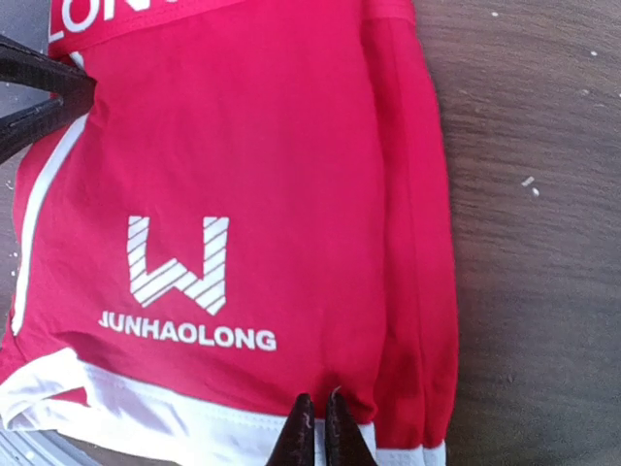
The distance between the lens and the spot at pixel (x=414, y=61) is 8.3 cm.
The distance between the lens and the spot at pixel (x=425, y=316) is 8.5 cm.
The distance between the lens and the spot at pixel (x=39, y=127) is 9.6 cm.
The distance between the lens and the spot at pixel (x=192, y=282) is 9.8 cm.
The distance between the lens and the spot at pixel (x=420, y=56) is 8.6 cm.
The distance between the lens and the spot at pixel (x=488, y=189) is 8.7 cm.
